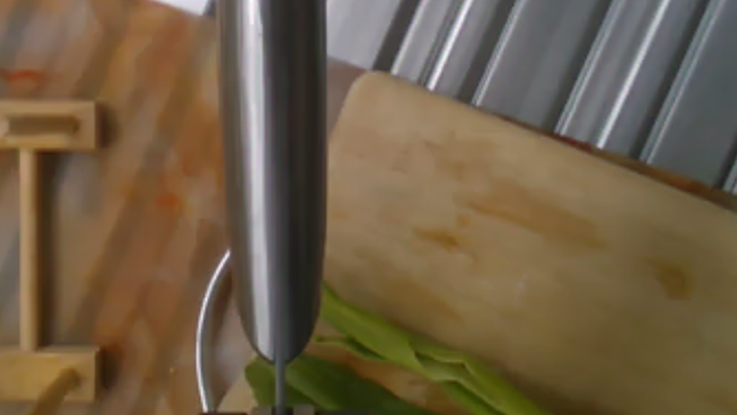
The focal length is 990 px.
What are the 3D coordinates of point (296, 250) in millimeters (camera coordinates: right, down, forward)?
(-11, 7, 156)

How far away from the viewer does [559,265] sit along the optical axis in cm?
43.8

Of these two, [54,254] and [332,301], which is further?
[54,254]

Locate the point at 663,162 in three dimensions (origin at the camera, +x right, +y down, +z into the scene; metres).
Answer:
(0.131, -0.021, 0.456)

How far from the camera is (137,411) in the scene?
1.491 feet

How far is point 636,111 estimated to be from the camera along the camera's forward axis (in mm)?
453

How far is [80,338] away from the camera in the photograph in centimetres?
45.0

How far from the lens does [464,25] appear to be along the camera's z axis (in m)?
0.445

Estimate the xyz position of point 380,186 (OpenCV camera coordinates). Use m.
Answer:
(0.005, -0.009, 0.431)

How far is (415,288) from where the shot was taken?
1.430 ft

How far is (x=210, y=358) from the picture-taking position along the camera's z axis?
0.451m

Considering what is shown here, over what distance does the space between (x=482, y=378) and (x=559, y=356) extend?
4.2 centimetres

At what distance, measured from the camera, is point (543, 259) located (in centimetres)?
43.7

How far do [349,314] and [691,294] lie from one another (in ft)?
0.487

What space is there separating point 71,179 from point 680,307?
27.3 cm

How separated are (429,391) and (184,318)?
114 millimetres

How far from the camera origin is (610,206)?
436 millimetres

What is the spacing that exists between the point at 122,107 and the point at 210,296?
0.309ft

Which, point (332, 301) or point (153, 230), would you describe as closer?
point (332, 301)

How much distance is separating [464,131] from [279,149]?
0.285 metres
